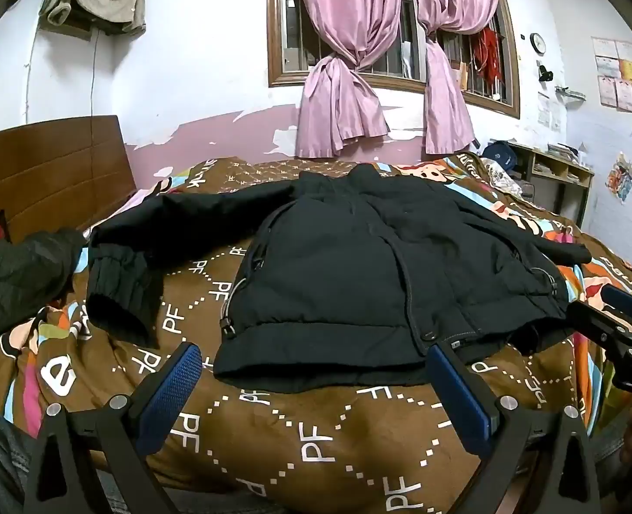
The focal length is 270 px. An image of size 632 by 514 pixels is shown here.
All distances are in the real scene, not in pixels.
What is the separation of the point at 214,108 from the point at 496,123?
1.799m

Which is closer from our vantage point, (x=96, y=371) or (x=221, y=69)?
(x=96, y=371)

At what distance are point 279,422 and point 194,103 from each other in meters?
1.485

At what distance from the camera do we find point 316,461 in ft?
0.459

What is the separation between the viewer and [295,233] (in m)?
0.297

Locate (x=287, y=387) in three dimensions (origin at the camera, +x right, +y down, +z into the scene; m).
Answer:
(-0.024, 0.107, 0.201)

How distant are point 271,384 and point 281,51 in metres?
1.491

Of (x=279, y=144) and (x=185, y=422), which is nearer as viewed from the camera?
(x=185, y=422)

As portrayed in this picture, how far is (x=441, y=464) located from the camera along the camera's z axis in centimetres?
12.1

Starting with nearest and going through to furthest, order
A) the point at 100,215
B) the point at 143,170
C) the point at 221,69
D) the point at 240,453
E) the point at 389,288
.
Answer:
the point at 240,453 → the point at 389,288 → the point at 100,215 → the point at 221,69 → the point at 143,170

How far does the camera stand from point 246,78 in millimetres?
1129

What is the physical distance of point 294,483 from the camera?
12.7 centimetres

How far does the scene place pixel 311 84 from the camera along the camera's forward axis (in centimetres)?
115.1

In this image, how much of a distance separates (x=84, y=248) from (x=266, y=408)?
0.706 m

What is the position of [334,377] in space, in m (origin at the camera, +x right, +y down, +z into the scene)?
(0.015, 0.097, 0.198)

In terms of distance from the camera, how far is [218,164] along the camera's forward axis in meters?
1.050

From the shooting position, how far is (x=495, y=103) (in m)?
1.301

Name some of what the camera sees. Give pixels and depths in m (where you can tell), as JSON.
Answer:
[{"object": "black jacket", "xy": [353, 271], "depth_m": 0.247}, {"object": "brown bedspread", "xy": [310, 445], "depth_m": 0.152}, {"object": "dark crumpled garment", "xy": [14, 275]}, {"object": "wooden headboard", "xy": [44, 179]}]
